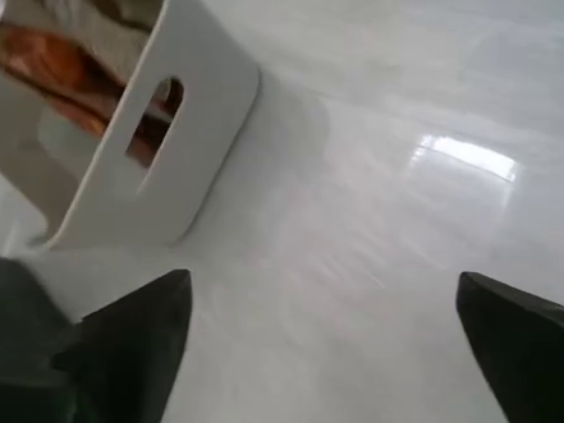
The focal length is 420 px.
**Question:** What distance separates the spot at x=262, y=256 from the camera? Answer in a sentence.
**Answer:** The spot at x=262, y=256 is at a depth of 22.0 cm.

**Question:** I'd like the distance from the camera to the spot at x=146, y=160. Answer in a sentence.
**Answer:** By my estimate, the spot at x=146, y=160 is 19.8 cm from the camera.

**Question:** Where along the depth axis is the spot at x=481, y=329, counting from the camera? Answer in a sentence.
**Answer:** From the lens, the spot at x=481, y=329 is about 9.4 cm away.

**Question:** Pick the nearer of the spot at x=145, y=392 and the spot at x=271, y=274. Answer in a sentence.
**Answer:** Checking the spot at x=145, y=392 against the spot at x=271, y=274, the one with less depth is the spot at x=145, y=392.

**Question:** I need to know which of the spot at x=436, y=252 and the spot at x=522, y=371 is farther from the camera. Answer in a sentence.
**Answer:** Comparing how far the spot at x=436, y=252 and the spot at x=522, y=371 are from the camera, the farther is the spot at x=436, y=252.

